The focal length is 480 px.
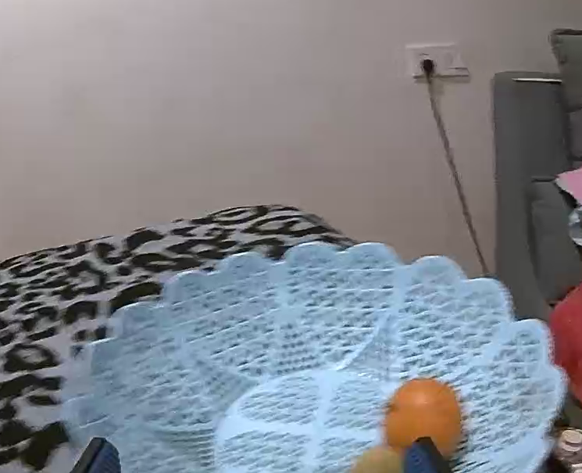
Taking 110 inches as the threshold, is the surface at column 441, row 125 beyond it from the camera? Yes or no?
No
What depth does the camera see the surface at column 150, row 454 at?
Around 7.5 inches
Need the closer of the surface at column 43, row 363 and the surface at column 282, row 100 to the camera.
The surface at column 43, row 363
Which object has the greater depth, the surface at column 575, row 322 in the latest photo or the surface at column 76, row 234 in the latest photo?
The surface at column 76, row 234 in the latest photo
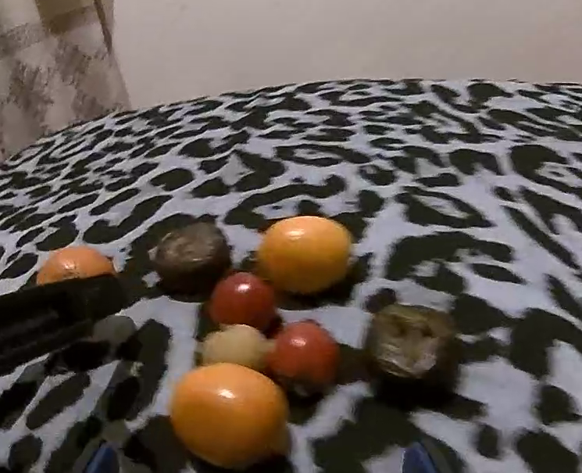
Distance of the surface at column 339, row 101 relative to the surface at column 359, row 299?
Around 10.7 inches
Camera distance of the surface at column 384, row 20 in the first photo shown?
Around 46.3 inches
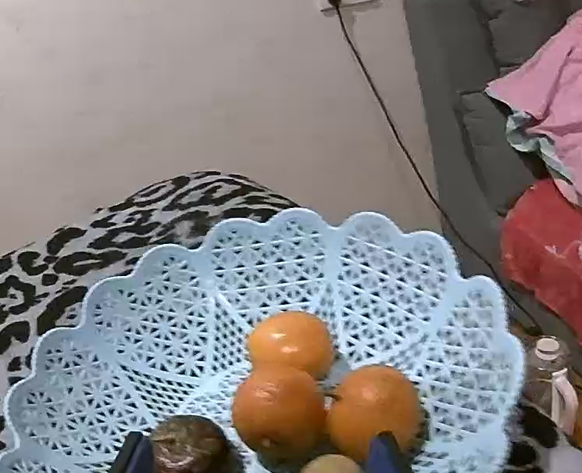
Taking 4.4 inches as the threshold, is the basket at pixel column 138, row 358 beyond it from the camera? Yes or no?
Yes
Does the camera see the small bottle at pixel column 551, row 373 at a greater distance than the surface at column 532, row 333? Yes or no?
No
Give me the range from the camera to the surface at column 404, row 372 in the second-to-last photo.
Around 6.5 inches
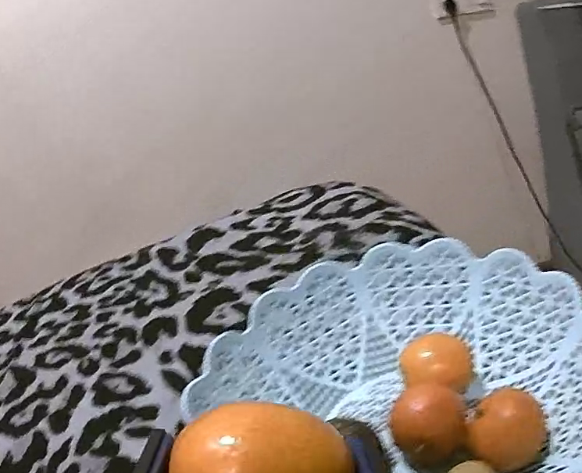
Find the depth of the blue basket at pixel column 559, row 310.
Around 8.9 inches
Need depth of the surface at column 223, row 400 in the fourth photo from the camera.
Around 9.6 inches
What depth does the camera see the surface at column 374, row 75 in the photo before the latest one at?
Around 49.9 inches
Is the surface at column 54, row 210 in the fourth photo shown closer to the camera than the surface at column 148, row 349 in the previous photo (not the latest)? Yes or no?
No
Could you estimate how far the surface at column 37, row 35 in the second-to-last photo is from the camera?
Around 37.9 inches
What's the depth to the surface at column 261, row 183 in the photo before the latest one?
Around 49.8 inches
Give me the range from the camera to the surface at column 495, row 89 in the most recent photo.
Around 47.7 inches
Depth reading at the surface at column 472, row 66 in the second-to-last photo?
Around 47.2 inches
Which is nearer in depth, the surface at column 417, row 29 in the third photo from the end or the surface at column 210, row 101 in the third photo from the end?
The surface at column 210, row 101 in the third photo from the end
